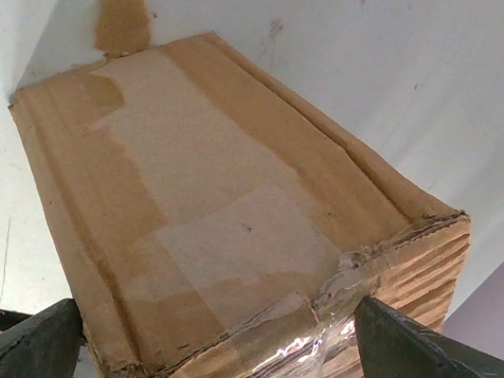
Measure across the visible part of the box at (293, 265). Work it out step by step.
True span ~ 12.7 cm
Edges: (86, 326), (465, 215)
Apparent span = sqrt((465 - 86)**2 + (326 - 215)**2) = 395 px
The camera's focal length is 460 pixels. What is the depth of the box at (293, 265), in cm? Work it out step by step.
Distance = focal length * true span / apparent span = 460 * 12.7 / 395 = 14.8 cm
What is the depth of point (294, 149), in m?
0.177
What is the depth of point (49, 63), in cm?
24.2
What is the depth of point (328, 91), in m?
0.338
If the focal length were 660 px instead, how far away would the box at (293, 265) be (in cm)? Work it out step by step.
Distance = focal length * true span / apparent span = 660 * 12.7 / 395 = 21.2 cm
